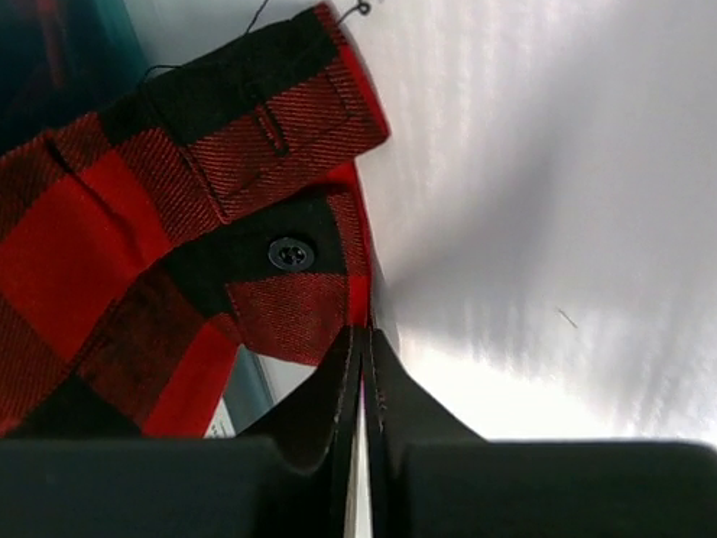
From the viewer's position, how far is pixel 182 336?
147mm

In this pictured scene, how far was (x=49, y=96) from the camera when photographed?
14.1 cm

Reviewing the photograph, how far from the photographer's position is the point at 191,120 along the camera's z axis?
0.365ft

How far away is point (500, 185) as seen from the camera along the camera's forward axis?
11.3 cm

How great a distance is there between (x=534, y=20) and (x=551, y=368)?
79 millimetres

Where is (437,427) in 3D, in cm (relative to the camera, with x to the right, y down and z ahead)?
(1.2, 2.3, 8.3)

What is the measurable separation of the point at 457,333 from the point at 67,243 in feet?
0.31

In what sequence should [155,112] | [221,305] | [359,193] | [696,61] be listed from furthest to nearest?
1. [221,305]
2. [359,193]
3. [155,112]
4. [696,61]

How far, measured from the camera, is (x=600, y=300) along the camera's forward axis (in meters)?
0.11

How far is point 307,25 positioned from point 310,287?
0.205ft

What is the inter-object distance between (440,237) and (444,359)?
0.139ft

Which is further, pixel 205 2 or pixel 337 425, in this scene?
pixel 205 2

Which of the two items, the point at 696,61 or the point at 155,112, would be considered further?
the point at 155,112

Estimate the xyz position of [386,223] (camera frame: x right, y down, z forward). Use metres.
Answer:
(0.007, -0.011, 0.141)

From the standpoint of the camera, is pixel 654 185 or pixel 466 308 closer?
pixel 654 185

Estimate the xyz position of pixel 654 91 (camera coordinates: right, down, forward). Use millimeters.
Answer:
(46, -27, 86)

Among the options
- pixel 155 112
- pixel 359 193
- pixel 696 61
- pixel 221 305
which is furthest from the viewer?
pixel 221 305

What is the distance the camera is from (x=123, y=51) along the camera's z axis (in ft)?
0.49

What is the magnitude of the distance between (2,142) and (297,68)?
0.07 m

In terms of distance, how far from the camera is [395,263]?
0.15m

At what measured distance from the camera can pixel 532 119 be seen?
10.1cm

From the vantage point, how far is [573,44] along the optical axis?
89mm

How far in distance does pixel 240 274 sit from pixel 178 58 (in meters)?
0.06
